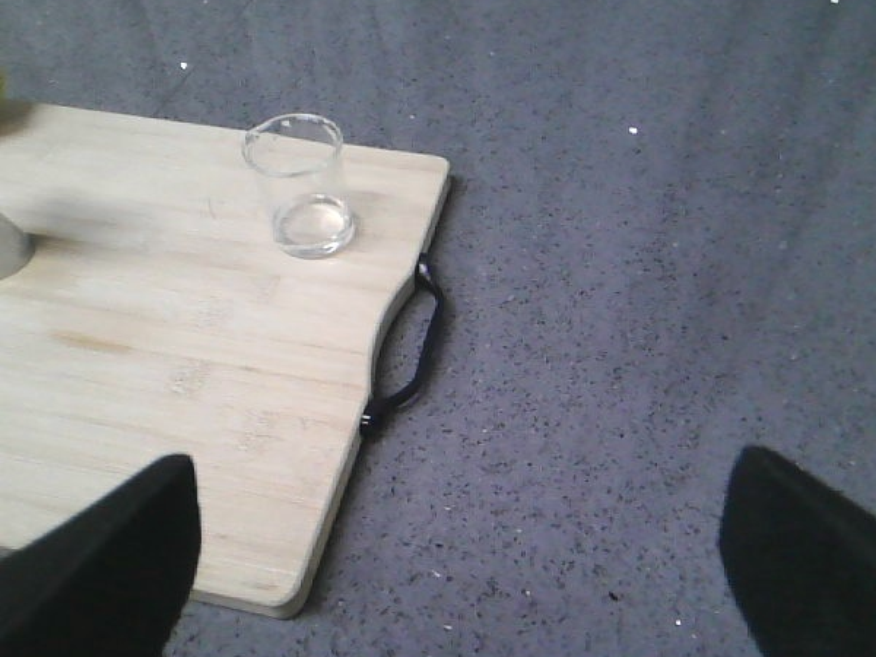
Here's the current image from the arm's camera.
the black handle at column 432, row 332 lateral offset from jaws:
1.7 centimeters to the left
forward gap from the gripper tips along the gripper's pointing direction to the black handle at column 432, row 332:
23.5 centimeters
